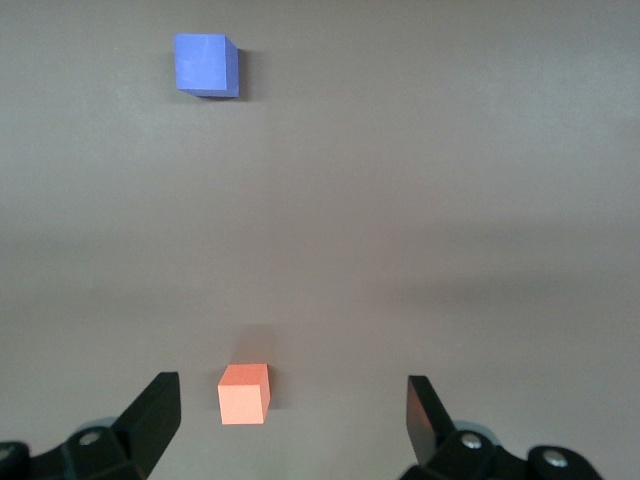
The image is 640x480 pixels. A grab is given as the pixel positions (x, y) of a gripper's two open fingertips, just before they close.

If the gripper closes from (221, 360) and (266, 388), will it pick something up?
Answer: No

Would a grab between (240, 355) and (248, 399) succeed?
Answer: No

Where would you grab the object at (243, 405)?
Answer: [[216, 391], [276, 391]]

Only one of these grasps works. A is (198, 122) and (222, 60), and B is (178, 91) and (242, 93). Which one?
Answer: B

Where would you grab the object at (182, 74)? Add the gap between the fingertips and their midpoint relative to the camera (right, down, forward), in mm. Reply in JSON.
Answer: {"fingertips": [[207, 103], [211, 31]], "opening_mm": 83, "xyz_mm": [-140, -214, 476]}

